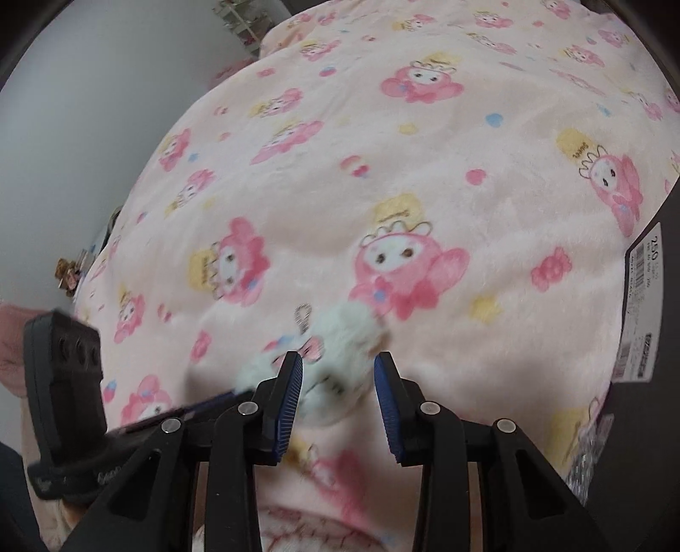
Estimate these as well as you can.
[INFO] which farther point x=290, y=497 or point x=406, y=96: point x=406, y=96
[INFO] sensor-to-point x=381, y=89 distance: 0.22 metres
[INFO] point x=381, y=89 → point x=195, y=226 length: 0.26 metres
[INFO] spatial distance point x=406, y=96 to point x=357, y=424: 0.29 metres
